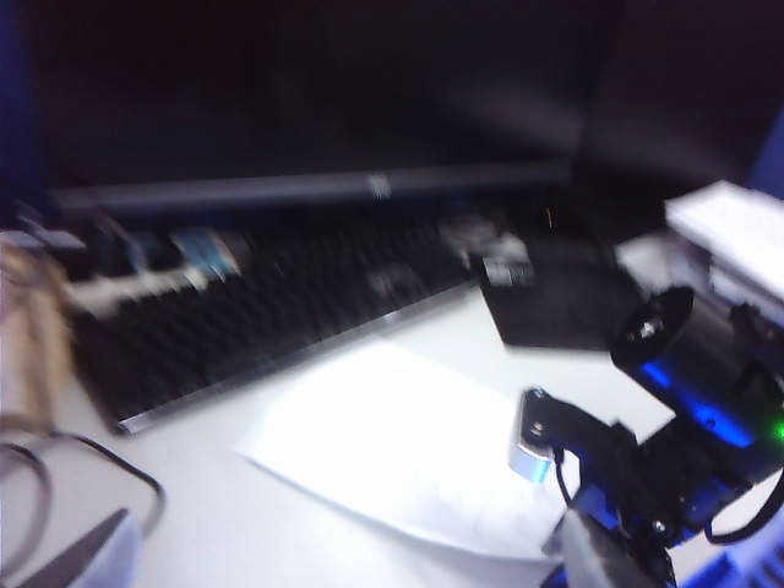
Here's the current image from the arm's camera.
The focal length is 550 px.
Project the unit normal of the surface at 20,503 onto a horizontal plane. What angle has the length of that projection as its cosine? 90 deg.
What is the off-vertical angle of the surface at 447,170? 4 deg.
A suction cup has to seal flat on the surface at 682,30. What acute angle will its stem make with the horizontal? 3 deg.
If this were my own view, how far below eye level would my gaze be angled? 35 deg.
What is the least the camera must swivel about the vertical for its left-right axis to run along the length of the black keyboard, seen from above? 40 deg.
